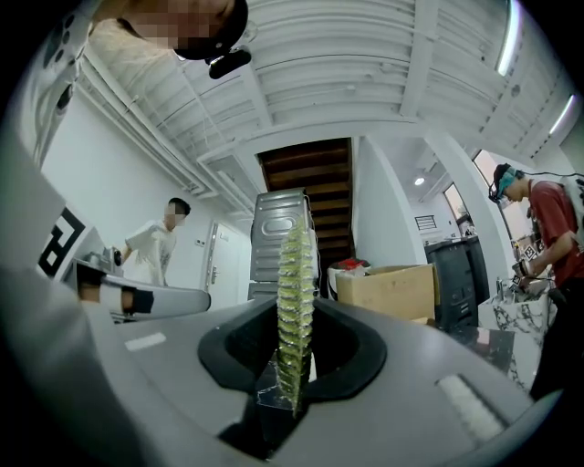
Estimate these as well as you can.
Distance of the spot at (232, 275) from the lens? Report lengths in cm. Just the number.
279.8
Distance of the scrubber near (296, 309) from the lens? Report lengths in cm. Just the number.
6.4
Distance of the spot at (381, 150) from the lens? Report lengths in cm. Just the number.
121.2
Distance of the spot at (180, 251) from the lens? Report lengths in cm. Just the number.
172.7
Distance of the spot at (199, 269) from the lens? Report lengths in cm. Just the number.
202.5
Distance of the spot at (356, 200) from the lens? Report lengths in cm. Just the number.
201.9
